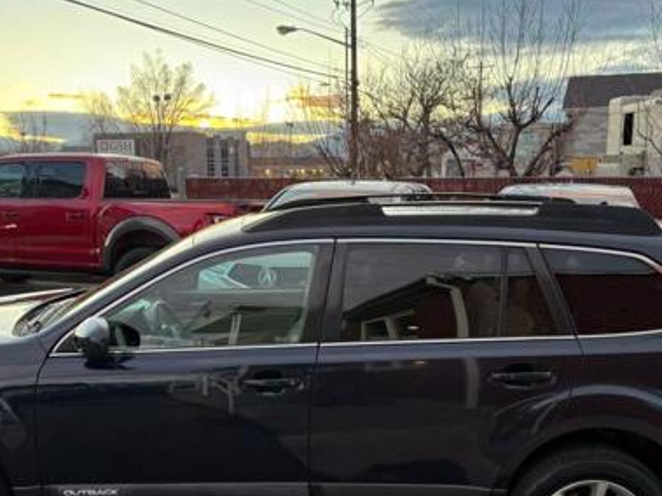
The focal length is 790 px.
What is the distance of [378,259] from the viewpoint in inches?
130

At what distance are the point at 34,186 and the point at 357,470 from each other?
28.6 feet

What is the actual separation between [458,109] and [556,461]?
20606 millimetres

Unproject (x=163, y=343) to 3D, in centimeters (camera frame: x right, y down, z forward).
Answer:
(-71, 40, 326)

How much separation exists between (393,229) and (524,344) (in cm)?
71

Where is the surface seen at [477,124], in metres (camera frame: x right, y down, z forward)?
(4.05, -3.38, 22.30)

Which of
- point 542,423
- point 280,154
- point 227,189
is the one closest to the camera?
point 542,423

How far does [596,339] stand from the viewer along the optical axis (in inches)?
125

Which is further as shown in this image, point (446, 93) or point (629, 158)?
point (629, 158)

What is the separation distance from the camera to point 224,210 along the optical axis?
382 inches

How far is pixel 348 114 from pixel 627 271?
940 inches

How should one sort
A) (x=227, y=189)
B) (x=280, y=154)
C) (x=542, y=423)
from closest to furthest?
(x=542, y=423) → (x=227, y=189) → (x=280, y=154)

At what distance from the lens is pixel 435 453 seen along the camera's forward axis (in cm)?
313

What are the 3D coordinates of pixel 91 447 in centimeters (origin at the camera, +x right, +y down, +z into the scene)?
(-99, 83, 316)

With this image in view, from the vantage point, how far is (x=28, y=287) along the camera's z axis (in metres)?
12.6

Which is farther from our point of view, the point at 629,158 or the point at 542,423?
the point at 629,158

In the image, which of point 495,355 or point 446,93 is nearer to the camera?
point 495,355

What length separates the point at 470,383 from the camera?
10.2 feet

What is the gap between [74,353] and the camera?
3.20 m

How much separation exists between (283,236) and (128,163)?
8.21m

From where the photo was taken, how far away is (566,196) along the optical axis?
9.43 m

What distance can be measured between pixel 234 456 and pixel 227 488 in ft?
0.46

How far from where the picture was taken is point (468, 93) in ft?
72.8
